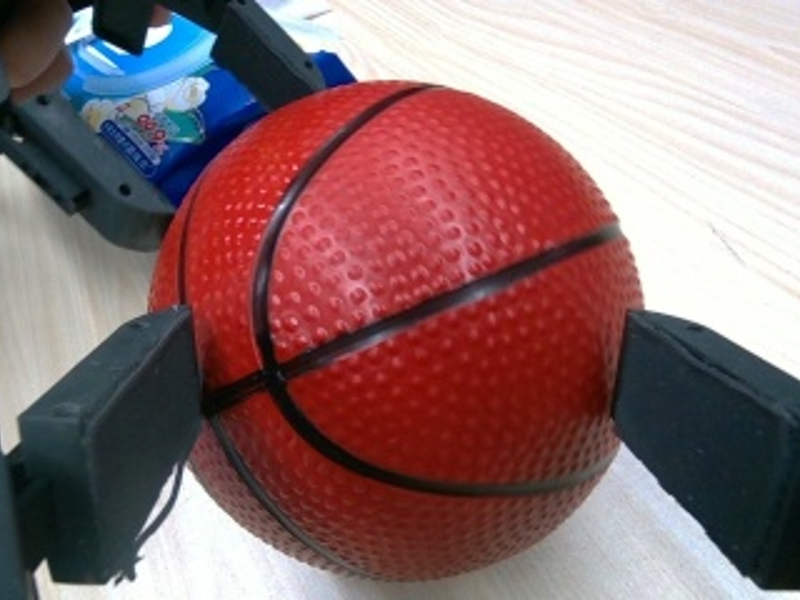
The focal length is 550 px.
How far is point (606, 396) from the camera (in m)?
0.092
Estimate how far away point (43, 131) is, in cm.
12.2
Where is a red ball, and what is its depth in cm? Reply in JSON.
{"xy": [396, 261], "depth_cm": 8.0}
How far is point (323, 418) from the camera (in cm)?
8.1
